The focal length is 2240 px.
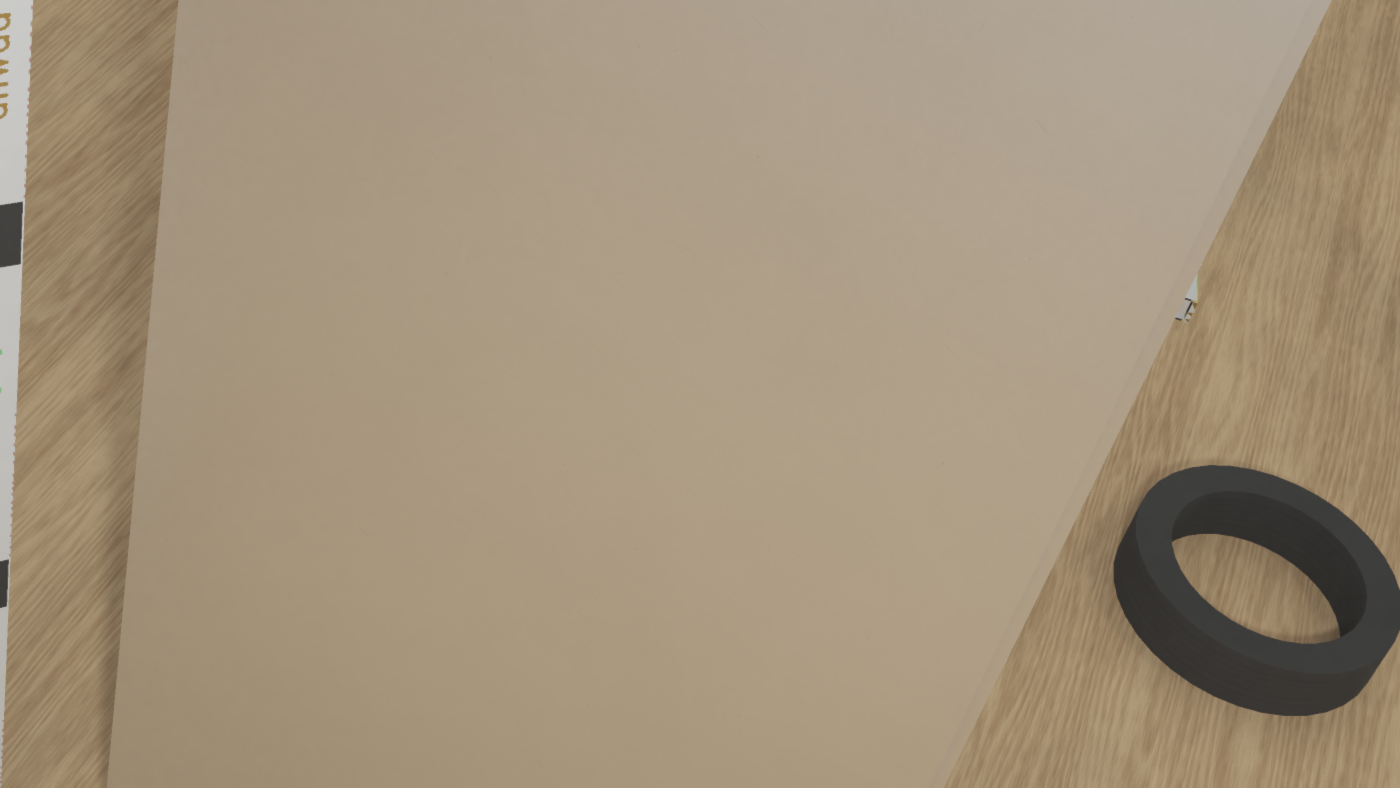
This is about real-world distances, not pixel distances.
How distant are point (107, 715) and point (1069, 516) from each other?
0.354m

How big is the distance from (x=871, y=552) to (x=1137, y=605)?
0.367 meters

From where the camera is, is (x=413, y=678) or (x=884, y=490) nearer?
(x=884, y=490)

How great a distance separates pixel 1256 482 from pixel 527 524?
443 mm

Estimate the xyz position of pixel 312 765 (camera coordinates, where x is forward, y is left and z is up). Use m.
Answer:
(0.577, 0.100, -0.096)

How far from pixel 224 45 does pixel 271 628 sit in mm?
164

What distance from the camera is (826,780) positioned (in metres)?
0.524

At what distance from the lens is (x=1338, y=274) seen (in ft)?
3.370

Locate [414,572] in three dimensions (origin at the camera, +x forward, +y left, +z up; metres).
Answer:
(0.522, 0.067, -0.042)

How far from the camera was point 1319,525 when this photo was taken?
85.6 cm

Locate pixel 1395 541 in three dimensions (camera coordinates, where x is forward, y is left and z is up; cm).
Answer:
(89.6, -27.8, -5.9)

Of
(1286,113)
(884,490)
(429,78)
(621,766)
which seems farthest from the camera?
(1286,113)

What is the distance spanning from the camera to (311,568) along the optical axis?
1.744 ft

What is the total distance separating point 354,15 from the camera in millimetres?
432

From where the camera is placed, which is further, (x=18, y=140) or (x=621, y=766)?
(x=621, y=766)

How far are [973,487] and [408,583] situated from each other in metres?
0.143

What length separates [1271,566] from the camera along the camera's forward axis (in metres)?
0.868

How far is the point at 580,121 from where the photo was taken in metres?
0.432

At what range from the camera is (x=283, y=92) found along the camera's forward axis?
448 millimetres

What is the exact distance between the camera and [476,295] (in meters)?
0.466

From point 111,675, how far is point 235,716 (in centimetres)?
14.4

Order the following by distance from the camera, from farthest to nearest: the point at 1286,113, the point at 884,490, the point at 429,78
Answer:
the point at 1286,113, the point at 884,490, the point at 429,78

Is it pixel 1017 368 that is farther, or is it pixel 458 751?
pixel 458 751
